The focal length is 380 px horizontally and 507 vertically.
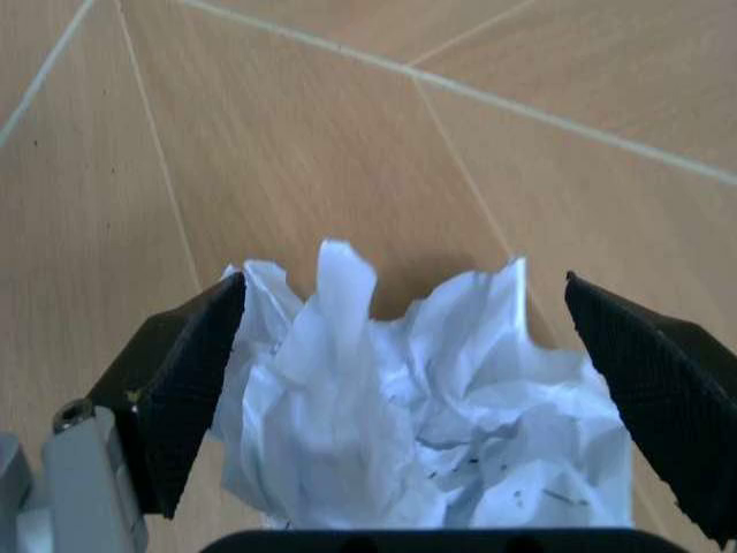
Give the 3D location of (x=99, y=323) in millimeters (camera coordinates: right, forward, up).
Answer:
(-134, 184, -17)

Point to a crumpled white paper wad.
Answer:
(404, 415)

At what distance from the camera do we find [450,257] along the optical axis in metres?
0.20

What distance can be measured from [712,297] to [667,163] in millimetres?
62

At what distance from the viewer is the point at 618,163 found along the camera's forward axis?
0.21 meters

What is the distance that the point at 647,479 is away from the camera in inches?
6.52

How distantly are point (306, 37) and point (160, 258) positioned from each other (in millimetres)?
137

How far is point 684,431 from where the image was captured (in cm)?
7.9

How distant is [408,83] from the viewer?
228mm

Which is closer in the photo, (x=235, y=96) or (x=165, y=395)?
(x=165, y=395)

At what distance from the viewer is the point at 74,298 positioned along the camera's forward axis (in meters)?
0.19

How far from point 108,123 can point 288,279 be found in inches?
5.40

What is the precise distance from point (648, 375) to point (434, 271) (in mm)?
112

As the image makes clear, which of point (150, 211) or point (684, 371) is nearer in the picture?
point (684, 371)

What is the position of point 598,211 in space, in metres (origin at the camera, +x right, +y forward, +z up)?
(0.128, 0.203, 0.028)

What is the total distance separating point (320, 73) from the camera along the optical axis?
0.23m

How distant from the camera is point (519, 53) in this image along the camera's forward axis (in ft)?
0.77
